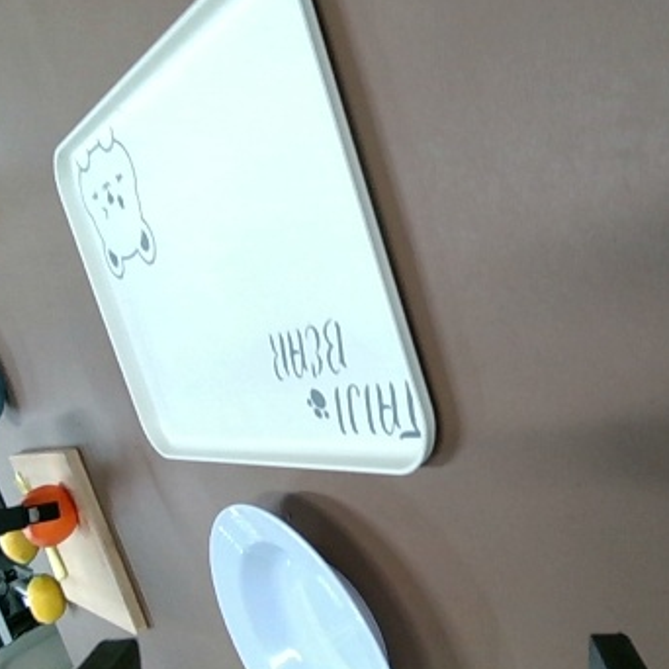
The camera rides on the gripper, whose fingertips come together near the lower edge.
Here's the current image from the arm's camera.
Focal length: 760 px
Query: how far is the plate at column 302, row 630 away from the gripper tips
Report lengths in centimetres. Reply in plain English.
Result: The plate at column 302, row 630 is 43.2 cm away.
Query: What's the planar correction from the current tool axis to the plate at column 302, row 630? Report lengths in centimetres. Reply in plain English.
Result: Move 7.2 cm left and 18.1 cm down.
